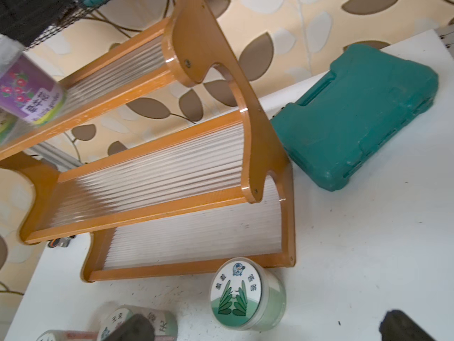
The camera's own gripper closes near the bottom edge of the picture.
gripper lateral delta to the printed lid at [236, 285] (cm; count right as positive) = -4
the printed lid at [236, 285] along-axis offset from fingertips (cm) = 17
